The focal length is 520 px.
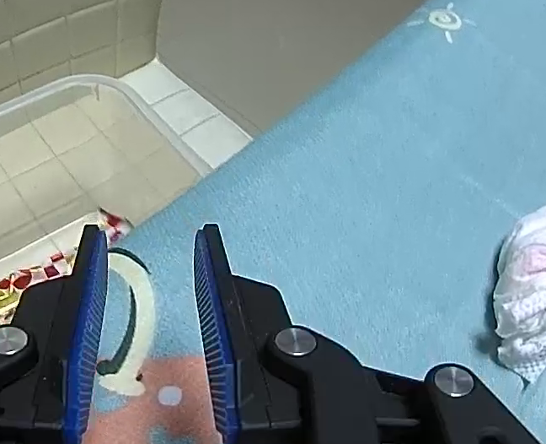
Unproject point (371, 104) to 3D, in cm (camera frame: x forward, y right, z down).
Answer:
(24.0, 4.8, -5.3)

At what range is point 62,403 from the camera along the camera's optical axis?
0.069 m

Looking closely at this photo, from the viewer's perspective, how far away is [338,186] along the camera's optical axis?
8.23 inches

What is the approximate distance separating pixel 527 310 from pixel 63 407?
0.155m

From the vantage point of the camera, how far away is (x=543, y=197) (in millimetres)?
233

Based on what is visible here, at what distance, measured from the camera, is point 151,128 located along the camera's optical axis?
0.384 m

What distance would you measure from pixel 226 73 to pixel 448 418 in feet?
4.309

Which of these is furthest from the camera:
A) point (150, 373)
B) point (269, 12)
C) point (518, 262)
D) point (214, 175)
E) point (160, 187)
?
point (269, 12)

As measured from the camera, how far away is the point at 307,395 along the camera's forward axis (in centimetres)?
7.5

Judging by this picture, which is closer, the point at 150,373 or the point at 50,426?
the point at 50,426

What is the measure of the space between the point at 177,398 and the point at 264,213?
0.076 metres

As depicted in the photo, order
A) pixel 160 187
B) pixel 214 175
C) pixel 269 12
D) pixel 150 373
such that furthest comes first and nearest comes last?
pixel 269 12, pixel 160 187, pixel 214 175, pixel 150 373

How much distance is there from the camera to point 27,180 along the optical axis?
1.685 ft

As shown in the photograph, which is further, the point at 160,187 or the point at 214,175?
the point at 160,187

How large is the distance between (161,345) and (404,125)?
0.148 meters

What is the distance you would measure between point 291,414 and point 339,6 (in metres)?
1.678

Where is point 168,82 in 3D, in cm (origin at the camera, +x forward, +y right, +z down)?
(63.6, -13.1, -17.7)

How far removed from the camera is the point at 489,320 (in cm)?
19.2

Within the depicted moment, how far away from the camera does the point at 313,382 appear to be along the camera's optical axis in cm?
7.6

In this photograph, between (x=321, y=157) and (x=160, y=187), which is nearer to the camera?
(x=321, y=157)

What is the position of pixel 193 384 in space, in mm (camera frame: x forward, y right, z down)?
(156, -22, 51)

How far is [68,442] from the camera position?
6.7 cm

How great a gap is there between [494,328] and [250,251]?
0.334ft
